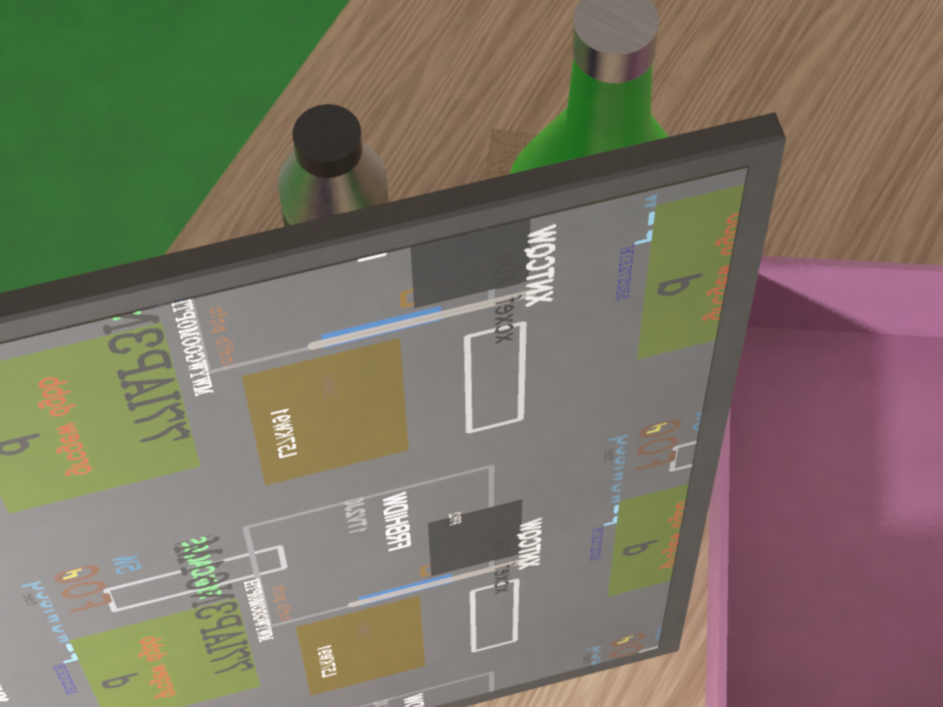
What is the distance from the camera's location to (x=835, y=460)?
102.4 centimetres

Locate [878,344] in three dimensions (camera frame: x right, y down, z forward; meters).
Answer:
(0.193, -0.004, 1.052)

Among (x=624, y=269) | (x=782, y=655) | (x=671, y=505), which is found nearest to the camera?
(x=624, y=269)

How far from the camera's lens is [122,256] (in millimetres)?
1886

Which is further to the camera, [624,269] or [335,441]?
[335,441]

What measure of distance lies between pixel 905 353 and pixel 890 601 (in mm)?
127

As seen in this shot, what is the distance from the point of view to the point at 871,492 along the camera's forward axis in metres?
1.016

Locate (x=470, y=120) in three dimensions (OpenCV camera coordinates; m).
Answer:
(-0.001, -0.118, 1.118)

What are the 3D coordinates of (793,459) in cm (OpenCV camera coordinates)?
(14.9, 4.9, 102.4)

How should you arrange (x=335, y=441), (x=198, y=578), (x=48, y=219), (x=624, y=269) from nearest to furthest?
(x=624, y=269), (x=335, y=441), (x=198, y=578), (x=48, y=219)

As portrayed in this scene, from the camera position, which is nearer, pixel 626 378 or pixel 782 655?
pixel 626 378

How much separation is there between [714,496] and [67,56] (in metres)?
1.151

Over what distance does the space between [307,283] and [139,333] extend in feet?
0.135

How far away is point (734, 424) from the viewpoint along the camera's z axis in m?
1.033

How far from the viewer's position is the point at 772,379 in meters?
1.044

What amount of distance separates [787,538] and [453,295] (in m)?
0.494

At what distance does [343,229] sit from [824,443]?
55.6cm

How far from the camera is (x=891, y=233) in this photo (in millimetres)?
1085

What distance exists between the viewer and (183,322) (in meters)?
0.521

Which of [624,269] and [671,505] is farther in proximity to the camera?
[671,505]

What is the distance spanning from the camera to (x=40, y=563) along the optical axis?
0.614 meters

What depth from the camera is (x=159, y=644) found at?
68.6 centimetres

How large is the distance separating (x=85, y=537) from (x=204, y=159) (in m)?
1.349
